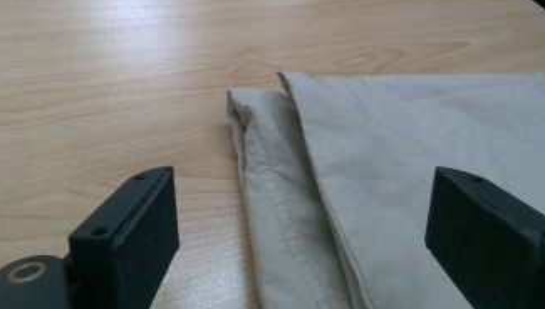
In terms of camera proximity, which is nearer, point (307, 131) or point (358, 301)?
point (358, 301)

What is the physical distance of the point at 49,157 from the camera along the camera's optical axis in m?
0.15

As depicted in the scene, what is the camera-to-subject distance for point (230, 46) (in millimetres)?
222

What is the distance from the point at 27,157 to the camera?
0.483 feet

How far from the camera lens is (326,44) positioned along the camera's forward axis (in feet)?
0.81

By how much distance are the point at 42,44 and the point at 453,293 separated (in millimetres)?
221

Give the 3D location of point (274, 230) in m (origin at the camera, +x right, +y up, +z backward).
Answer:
(0.001, -0.028, -0.134)

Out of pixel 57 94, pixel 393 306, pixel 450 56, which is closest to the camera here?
pixel 393 306

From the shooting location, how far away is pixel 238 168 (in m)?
0.16

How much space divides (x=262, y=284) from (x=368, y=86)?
109 millimetres

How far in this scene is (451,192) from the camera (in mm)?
81

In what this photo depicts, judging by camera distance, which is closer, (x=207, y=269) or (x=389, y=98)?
(x=207, y=269)

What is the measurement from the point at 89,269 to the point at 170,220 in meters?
0.03

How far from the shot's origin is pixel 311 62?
0.23 meters

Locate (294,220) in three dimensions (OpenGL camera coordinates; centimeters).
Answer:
(0.8, -2.6, -13.9)

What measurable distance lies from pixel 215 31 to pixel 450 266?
19.3 cm

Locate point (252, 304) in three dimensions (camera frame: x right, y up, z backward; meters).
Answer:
(-0.007, -0.055, -0.131)

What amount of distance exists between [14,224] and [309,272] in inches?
4.24

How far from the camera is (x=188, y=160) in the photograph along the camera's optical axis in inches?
6.44

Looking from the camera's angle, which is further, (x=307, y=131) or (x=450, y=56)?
(x=450, y=56)

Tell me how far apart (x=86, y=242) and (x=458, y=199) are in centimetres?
7.6

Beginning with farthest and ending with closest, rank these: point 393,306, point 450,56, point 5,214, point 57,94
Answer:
1. point 450,56
2. point 57,94
3. point 5,214
4. point 393,306

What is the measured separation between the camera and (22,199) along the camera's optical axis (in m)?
0.14
